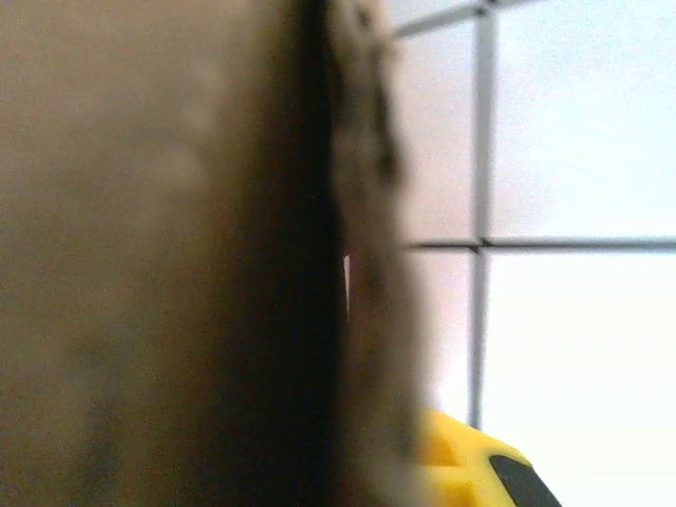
Query: Checking: how far is the spot at pixel column 565, row 34 from my camera right now? Tell me briefly.
Result: The camera sees the spot at pixel column 565, row 34 at a depth of 15.6 centimeters.
Query: Checking: how far is the spot at pixel column 603, row 252 from my camera right now? Tell me briefly.
Result: The camera sees the spot at pixel column 603, row 252 at a depth of 14.5 centimeters.
Query: Checking: how far is the spot at pixel column 587, row 116 from my camera right now? Tell me briefly.
Result: The camera sees the spot at pixel column 587, row 116 at a depth of 15.0 centimeters.
Query: Checking: how far is the spot at pixel column 548, row 161 from my camera right now? Tell me briefly.
Result: The camera sees the spot at pixel column 548, row 161 at a depth of 15.6 centimeters.
Query: Checking: how far is the spot at pixel column 544, row 348 from my camera right now? Tell me briefly.
Result: The camera sees the spot at pixel column 544, row 348 at a depth of 15.4 centimeters.
Query: Checking: how far is the spot at pixel column 517, row 322 from my camera right now? Tell me briefly.
Result: The camera sees the spot at pixel column 517, row 322 at a depth of 16.0 centimeters.
Query: What is the depth value of the spot at pixel column 657, row 25? Tell me briefly.
Result: The spot at pixel column 657, row 25 is at a depth of 14.0 centimeters.
